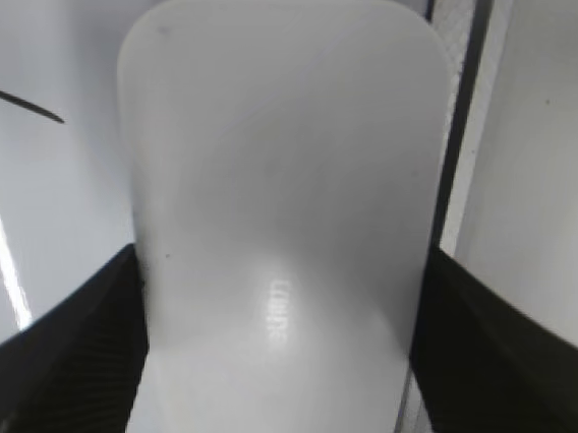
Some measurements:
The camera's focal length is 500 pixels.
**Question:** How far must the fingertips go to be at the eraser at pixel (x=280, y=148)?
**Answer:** Approximately 3.8 cm.

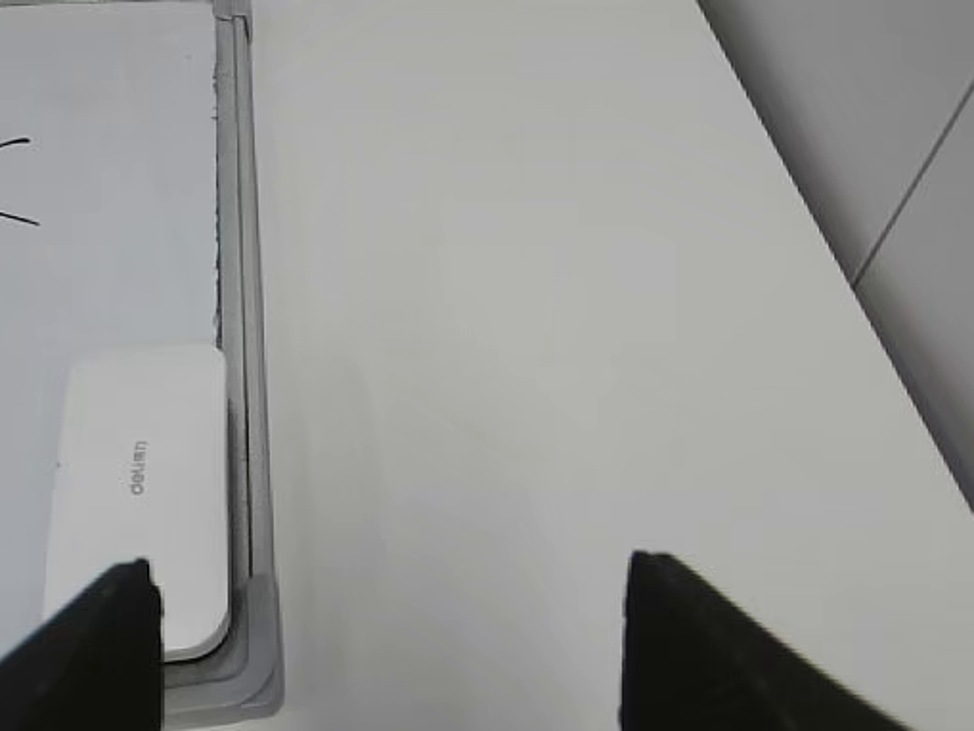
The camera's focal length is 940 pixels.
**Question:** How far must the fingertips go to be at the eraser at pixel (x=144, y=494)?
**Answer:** Approximately 22.7 cm.

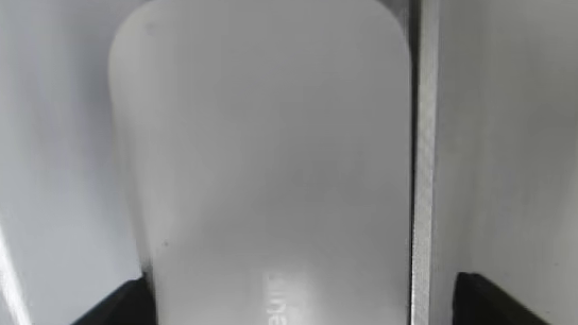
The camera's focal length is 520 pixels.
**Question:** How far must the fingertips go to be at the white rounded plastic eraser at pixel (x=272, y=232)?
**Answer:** Approximately 2.2 cm.

